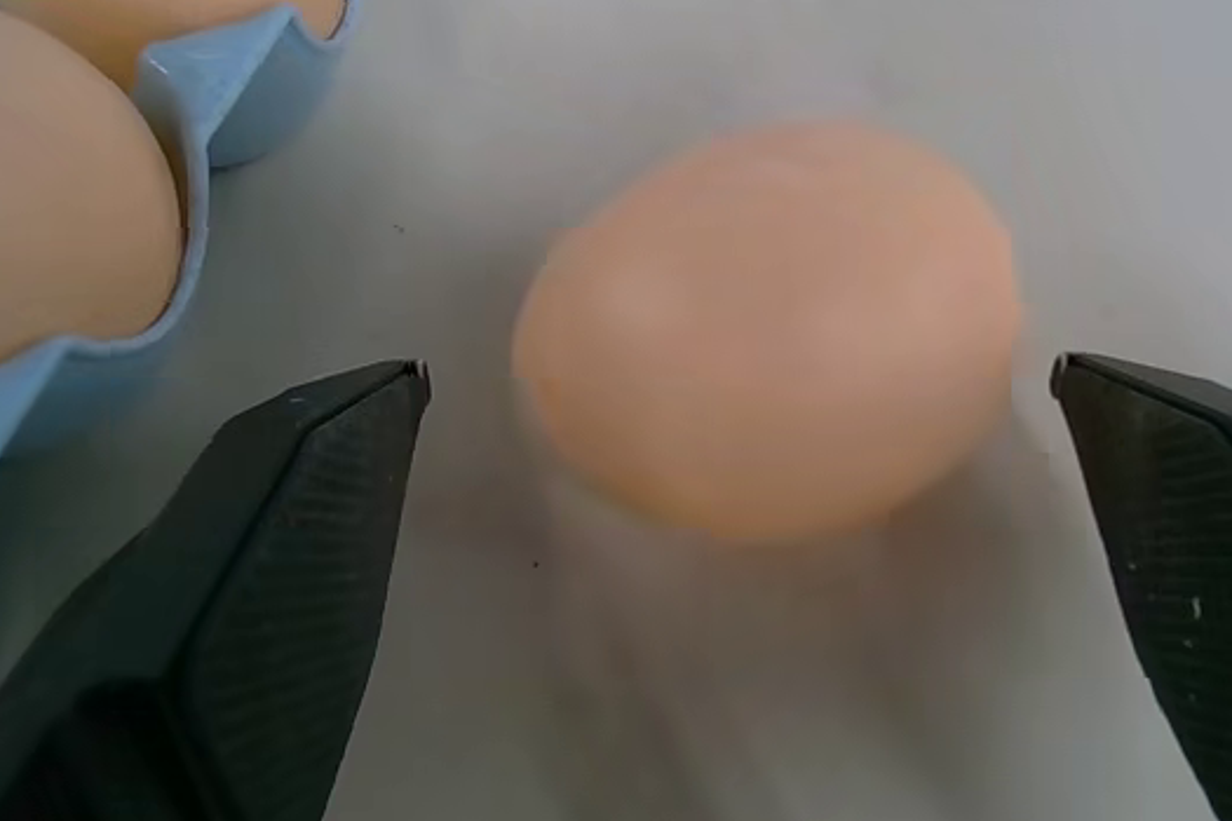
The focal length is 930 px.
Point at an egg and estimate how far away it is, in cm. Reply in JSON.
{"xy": [770, 327], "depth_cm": 8.2}
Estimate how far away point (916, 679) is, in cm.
9.5
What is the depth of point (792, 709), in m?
0.095
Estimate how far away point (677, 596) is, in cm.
10.0
